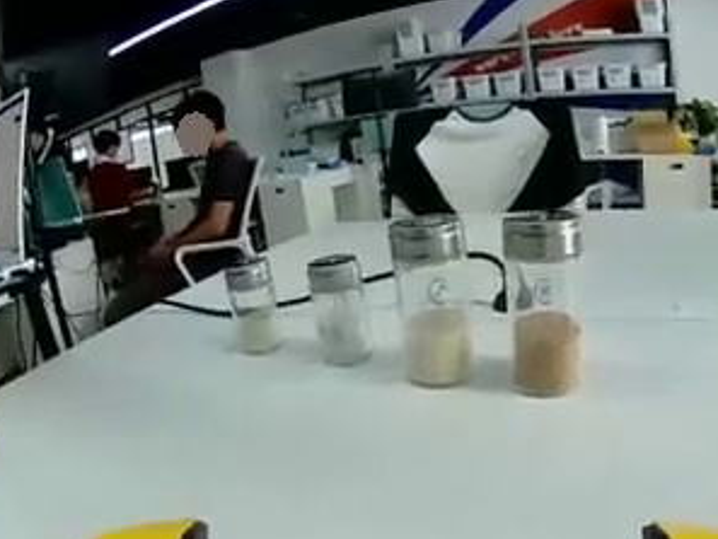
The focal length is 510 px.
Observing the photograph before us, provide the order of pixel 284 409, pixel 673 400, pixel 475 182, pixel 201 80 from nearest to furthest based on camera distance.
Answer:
1. pixel 673 400
2. pixel 284 409
3. pixel 475 182
4. pixel 201 80

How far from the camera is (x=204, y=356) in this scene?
52.7cm

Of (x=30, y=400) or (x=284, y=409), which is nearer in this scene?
(x=284, y=409)

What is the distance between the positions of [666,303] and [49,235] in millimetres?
2005

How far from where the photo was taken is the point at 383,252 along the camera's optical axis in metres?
0.886

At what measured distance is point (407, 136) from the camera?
4.182ft

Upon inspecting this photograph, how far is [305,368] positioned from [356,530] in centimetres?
22.5

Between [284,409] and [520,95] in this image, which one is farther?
[520,95]

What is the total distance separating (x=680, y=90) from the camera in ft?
13.141

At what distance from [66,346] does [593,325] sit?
77.31 inches

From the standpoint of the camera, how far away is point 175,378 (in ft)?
1.572

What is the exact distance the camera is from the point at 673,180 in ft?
7.696

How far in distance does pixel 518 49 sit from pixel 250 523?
212.95 inches

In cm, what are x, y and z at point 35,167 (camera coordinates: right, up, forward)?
(-127.0, 40.6, 166.8)

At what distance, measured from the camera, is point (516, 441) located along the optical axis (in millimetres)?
295

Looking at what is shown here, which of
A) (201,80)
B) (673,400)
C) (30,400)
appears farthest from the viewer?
(201,80)

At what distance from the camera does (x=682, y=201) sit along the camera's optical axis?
2.345 m

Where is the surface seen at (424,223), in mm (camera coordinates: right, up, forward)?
(47, 34, 369)

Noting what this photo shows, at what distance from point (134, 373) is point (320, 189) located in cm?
331.5

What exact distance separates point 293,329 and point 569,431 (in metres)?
0.345

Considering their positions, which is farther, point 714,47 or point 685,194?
point 714,47

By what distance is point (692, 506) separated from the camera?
0.647ft

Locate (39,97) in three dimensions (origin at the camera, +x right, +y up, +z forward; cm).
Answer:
(-129.3, 69.3, 166.8)
